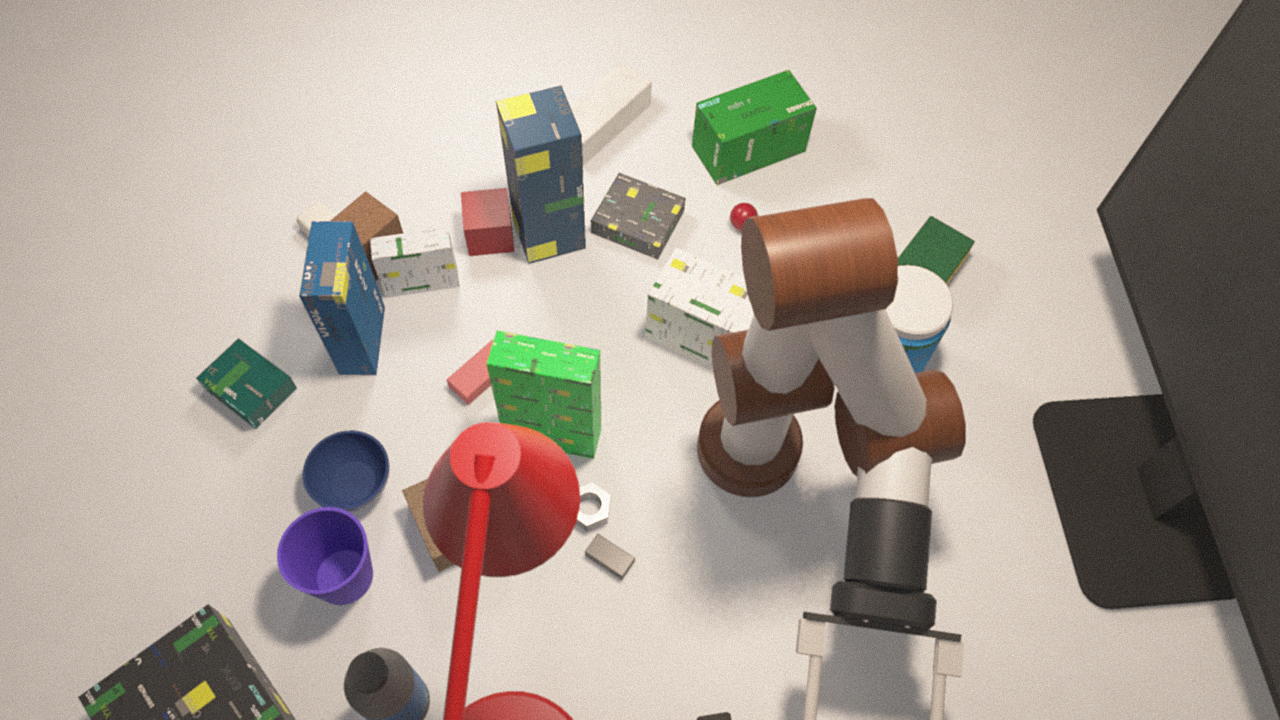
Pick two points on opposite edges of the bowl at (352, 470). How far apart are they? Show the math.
True size ≈ 8.1 cm
Opposite edges: (305, 461), (387, 478)
Size in pixels = √((387 − 305)² + (478 − 461)²) = 84 px
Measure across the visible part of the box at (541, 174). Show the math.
True size ≈ 7.7 cm
Opposite edges: (507, 179), (582, 169)
Size in pixels = √((582 − 507)² + (179 − 169)²) = 76 px
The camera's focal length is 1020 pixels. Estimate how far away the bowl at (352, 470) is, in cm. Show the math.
Distance = focal length × true size / size in pixels = 1020 × 8.1 / 84 = 98.4 cm
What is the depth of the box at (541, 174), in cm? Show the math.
Distance = focal length × true size / size in pixels = 1020 × 7.7 / 76 = 103.3 cm
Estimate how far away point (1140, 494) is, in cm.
103.3
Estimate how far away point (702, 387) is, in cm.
108.8
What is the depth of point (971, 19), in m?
1.35
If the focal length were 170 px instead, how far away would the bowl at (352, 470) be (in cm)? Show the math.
Distance = focal length × true size / size in pixels = 170 × 8.1 / 84 = 16.4 cm
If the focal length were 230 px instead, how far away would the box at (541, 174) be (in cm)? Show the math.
Distance = focal length × true size / size in pixels = 230 × 7.7 / 76 = 23.3 cm
